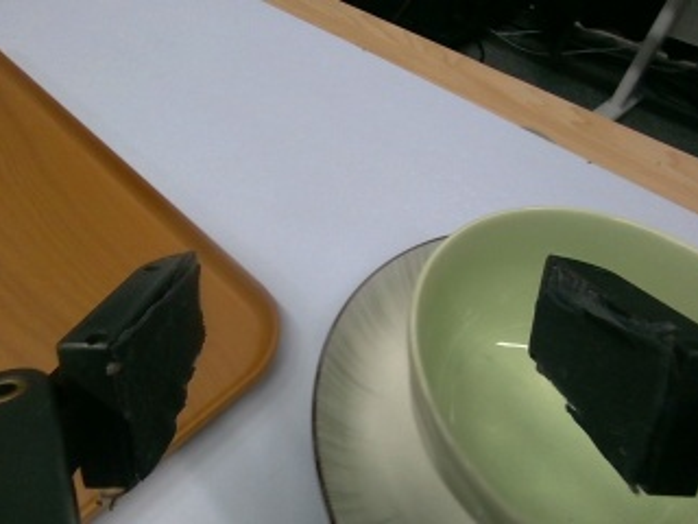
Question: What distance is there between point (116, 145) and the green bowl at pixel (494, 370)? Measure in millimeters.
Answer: Approx. 260mm

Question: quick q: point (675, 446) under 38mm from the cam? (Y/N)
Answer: N

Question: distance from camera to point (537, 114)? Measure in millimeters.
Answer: Approx. 395mm

